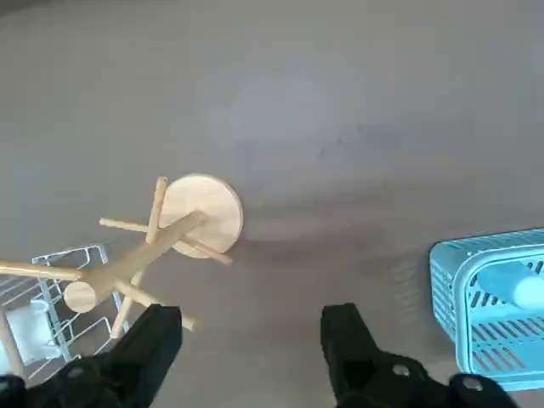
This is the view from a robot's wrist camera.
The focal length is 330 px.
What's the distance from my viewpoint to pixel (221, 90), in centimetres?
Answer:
55.0
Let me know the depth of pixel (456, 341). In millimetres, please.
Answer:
456
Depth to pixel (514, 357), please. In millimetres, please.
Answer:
501
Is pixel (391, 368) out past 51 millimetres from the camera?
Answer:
yes
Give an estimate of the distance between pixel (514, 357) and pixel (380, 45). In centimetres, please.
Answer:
53.3
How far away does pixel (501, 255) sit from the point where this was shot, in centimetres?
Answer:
42.3
